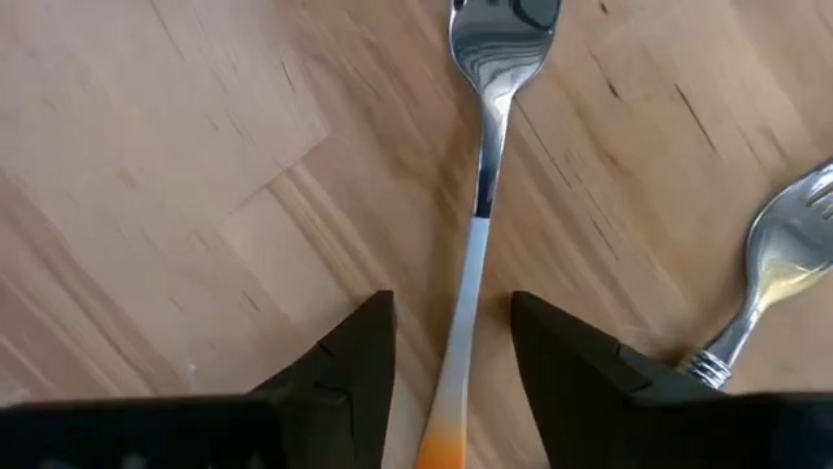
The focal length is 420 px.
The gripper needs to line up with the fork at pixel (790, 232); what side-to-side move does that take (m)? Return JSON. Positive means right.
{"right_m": 0.077}
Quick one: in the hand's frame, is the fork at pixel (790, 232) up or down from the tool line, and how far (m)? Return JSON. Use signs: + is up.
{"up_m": 0.021}
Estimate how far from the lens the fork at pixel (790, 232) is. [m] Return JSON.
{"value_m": 0.099}
